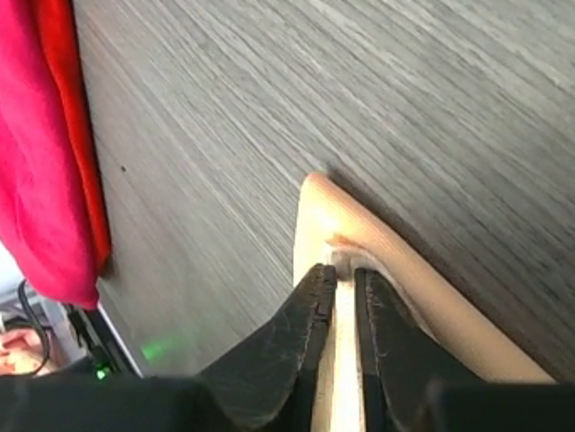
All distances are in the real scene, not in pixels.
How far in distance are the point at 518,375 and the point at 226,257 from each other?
0.133 meters

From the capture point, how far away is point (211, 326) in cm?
28.2

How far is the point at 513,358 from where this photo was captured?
11.8 cm

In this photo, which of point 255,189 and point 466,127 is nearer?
point 466,127

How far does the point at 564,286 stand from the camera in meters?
0.103

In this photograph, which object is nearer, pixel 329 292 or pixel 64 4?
pixel 329 292

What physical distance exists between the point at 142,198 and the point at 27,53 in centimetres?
7.7

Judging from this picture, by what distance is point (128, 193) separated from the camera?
313 mm

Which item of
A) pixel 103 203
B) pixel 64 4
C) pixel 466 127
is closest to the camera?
pixel 466 127

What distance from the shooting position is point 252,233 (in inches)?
8.14

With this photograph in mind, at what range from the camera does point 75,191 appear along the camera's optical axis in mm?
349

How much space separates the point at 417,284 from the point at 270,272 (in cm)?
8.0

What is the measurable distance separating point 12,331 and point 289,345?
2.472 feet

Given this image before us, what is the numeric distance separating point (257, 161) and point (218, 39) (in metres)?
0.034

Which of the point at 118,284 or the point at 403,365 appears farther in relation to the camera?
the point at 118,284

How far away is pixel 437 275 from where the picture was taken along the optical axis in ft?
0.428

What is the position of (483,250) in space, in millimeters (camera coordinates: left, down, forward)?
(-35, 6, 117)

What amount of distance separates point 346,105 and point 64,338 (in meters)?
0.668

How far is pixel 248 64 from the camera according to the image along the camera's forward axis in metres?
0.168

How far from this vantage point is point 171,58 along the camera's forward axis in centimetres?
21.1

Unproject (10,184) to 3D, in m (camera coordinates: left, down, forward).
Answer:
(0.165, -0.019, 0.414)

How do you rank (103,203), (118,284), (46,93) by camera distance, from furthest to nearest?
(118,284), (103,203), (46,93)

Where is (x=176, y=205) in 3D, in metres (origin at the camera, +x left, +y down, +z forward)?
(0.042, -0.004, 0.261)
